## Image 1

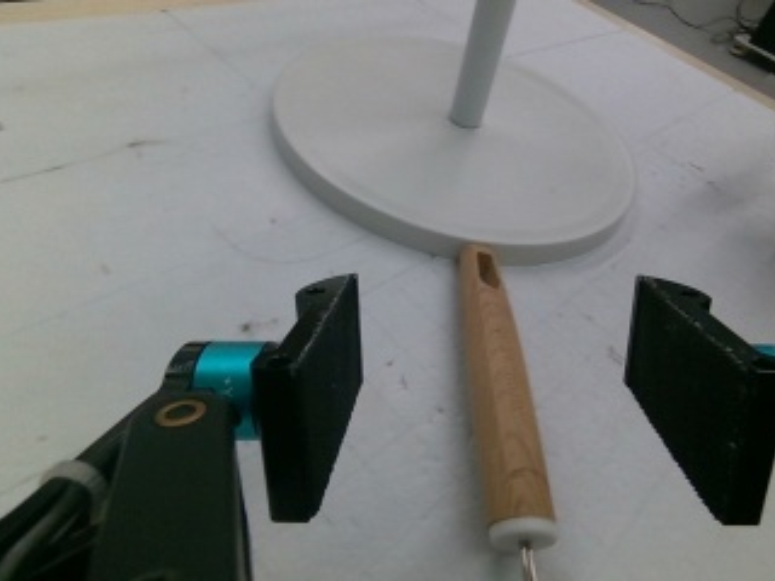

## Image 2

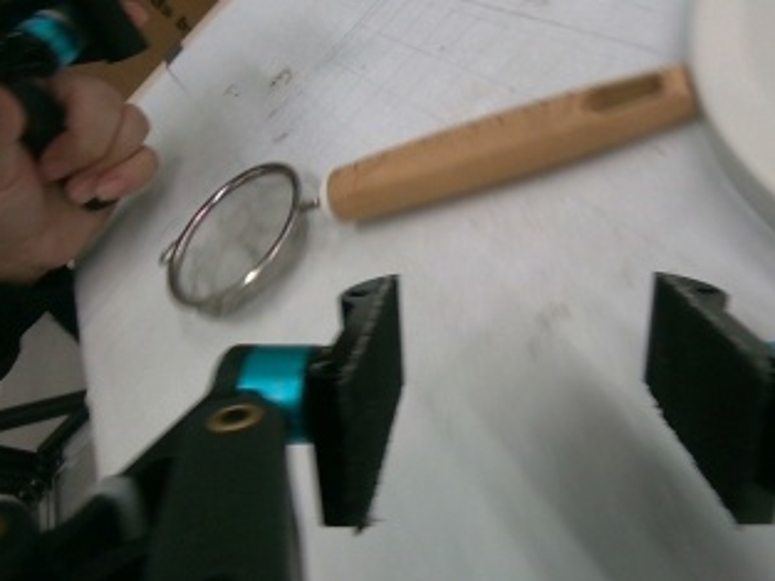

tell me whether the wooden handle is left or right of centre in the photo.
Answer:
right
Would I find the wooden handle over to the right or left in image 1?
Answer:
right
